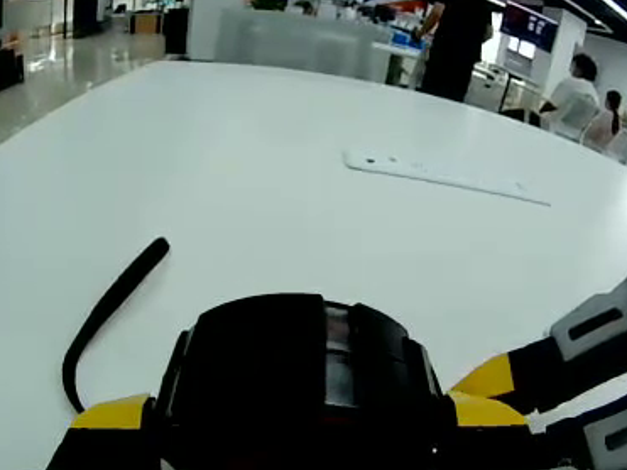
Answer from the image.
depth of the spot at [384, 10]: 5.02 m.
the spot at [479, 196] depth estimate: 0.38 m.
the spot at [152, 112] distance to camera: 0.45 m.
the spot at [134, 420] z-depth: 0.08 m.
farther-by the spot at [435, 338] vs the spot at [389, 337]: 0.11 m.
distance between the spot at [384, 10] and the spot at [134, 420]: 6.32 m.
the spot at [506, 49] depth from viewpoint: 3.13 m.
